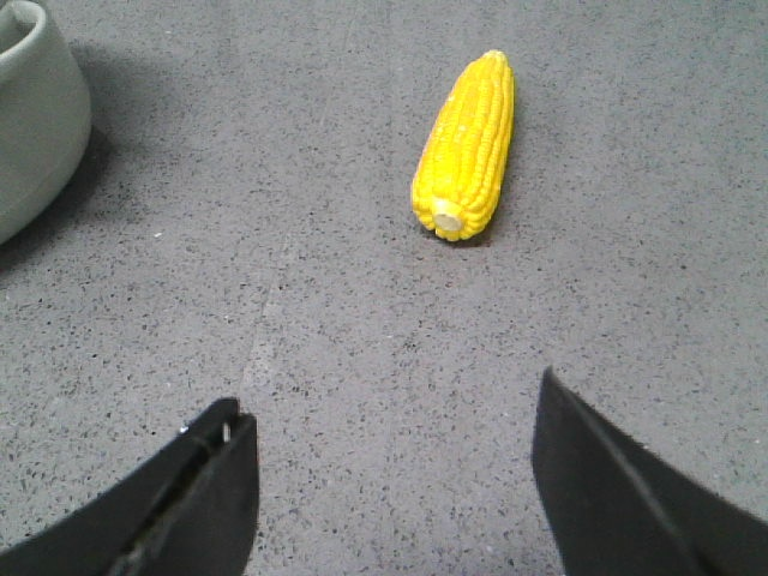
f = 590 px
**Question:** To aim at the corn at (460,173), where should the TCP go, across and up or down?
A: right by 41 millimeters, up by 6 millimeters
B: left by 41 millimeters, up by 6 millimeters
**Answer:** A

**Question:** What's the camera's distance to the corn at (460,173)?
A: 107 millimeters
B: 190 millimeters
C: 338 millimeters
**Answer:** C

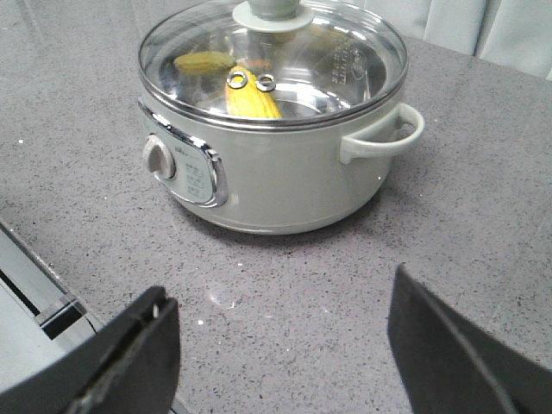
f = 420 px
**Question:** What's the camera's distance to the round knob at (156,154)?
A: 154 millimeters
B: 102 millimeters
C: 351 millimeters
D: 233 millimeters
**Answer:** C

